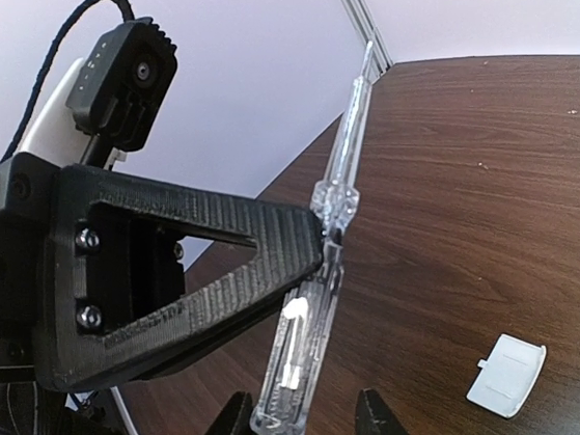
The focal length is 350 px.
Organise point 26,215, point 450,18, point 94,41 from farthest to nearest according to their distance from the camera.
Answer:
1. point 450,18
2. point 94,41
3. point 26,215

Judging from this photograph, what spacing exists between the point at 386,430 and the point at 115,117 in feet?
0.441

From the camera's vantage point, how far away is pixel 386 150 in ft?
1.375

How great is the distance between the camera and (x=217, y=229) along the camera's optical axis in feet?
0.280

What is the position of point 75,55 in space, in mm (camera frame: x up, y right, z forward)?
(200, -268, 350)

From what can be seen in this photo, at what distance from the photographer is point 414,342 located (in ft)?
0.742

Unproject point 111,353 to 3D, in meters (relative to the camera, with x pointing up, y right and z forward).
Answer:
(-0.033, -0.044, 0.075)

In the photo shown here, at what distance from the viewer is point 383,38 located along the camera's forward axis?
0.643 meters

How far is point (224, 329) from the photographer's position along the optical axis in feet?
0.289

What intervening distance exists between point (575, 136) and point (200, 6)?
507mm

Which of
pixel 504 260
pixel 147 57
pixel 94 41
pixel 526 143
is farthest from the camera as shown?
pixel 94 41

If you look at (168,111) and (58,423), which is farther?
(168,111)

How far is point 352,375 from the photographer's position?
9.10 inches

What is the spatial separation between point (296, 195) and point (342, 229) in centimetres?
35.5

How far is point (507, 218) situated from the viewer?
255 millimetres

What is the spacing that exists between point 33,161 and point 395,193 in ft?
1.069

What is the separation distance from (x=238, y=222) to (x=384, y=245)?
24.4 centimetres

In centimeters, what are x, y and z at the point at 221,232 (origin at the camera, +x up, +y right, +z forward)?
(-0.4, -1.7, 8.5)

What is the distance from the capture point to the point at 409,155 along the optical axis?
0.388 metres

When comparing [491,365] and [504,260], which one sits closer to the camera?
[491,365]

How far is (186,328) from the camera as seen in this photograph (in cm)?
7.8

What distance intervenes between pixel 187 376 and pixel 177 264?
0.234 metres

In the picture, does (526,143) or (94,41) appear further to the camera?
(94,41)
